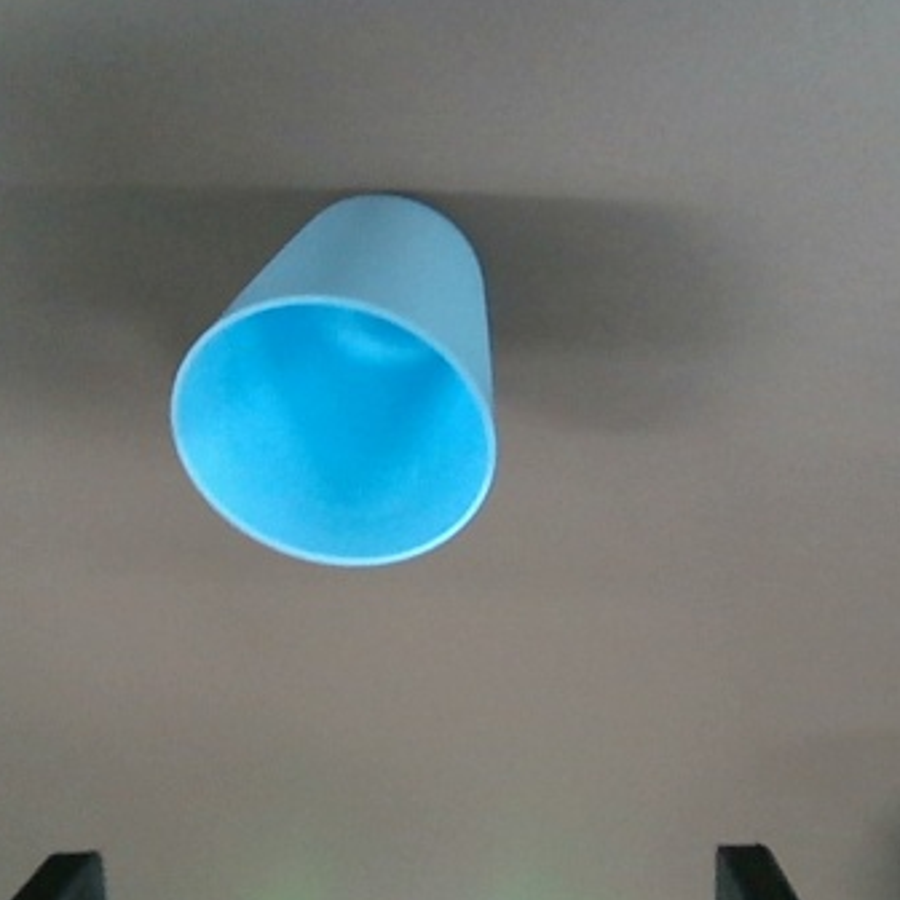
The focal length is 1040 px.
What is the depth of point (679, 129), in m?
0.269
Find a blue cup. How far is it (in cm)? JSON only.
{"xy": [336, 397], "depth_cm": 31.1}
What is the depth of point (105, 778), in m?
0.480
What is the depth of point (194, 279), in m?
0.311
